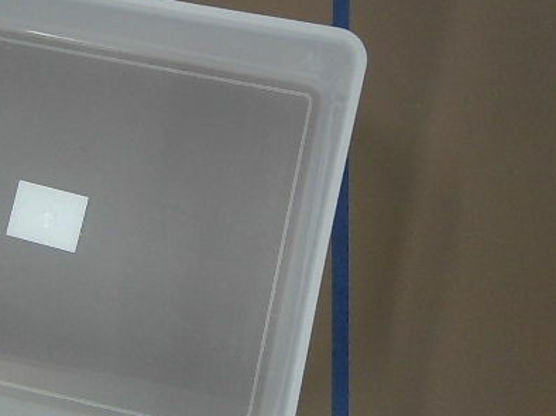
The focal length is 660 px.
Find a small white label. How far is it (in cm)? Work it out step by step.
Position in the image: (48, 215)
Endpoints: (13, 208), (80, 224)
Span in the image = sqrt((80 - 13)^2 + (224 - 208)^2) = 69 px
Physical span ≈ 4.4 cm
Depth = focal length * physical span / span in the image = 660 * 4.4 / 69 = 42.1 cm
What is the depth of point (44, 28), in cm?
40.3
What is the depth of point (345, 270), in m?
0.392
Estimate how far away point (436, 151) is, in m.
0.389
